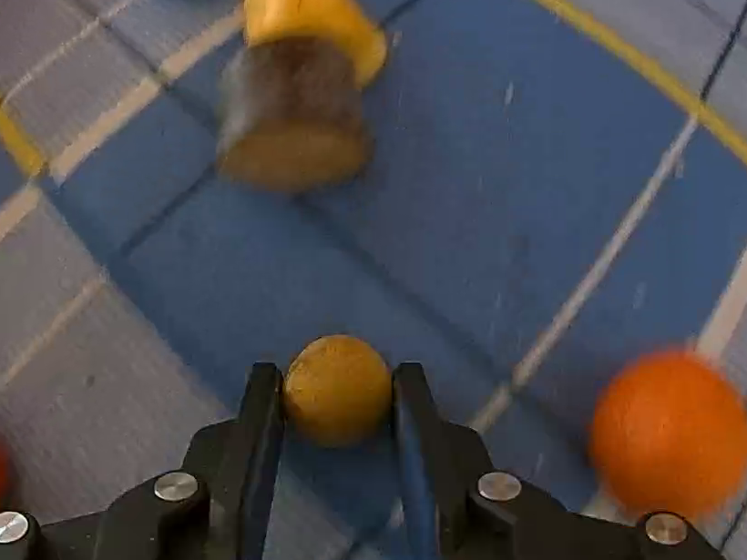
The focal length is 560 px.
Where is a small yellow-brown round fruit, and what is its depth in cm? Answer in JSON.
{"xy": [337, 390], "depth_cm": 10.7}
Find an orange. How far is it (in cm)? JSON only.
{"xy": [670, 436], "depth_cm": 9.1}
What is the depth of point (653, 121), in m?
0.150
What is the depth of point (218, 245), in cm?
14.3
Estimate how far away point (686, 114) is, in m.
0.150
